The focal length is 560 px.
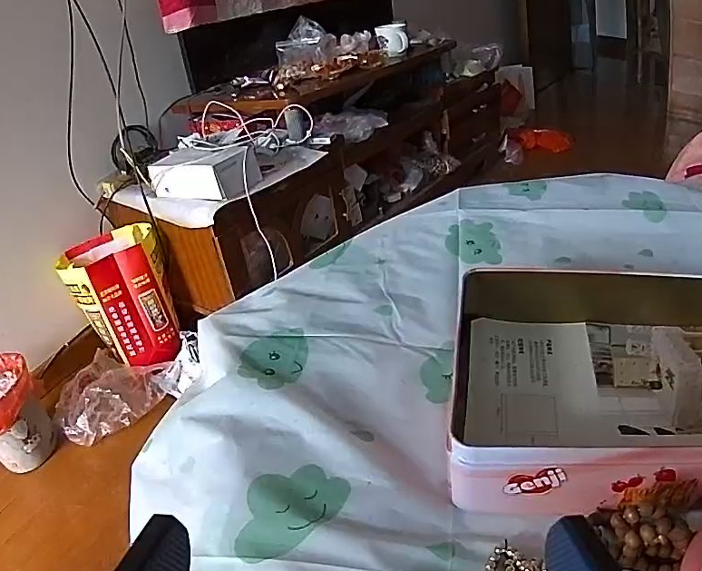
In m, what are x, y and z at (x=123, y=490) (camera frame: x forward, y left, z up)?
(1.073, 0.495, -0.426)

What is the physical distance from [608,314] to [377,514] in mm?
212

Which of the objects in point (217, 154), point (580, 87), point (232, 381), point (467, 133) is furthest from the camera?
point (580, 87)

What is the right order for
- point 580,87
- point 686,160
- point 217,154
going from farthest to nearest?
point 580,87 → point 217,154 → point 686,160

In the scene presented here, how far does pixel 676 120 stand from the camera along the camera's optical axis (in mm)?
2715

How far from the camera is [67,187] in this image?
1337mm

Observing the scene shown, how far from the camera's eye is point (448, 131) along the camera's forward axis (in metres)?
1.875

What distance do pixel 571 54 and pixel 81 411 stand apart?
3.903 m

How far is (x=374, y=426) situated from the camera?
30.8 centimetres

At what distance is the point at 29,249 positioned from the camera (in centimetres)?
129.0

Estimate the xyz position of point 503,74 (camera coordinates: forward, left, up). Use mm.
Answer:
(2674, -770, 1109)

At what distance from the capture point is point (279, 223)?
1330 mm

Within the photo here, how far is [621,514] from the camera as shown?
20.9 centimetres

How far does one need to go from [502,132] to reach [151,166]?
1.557 m

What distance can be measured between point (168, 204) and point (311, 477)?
109.4 centimetres

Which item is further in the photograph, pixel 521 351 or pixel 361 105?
pixel 361 105

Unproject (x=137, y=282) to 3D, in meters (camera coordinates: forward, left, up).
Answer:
(1.295, 0.519, 0.018)

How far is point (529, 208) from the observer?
50.0cm

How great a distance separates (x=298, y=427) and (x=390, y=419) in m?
0.053

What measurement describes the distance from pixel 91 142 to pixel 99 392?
26.19 inches

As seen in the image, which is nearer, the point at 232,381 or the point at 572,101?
the point at 232,381

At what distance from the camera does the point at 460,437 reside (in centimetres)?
26.7

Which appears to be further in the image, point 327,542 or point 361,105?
point 361,105
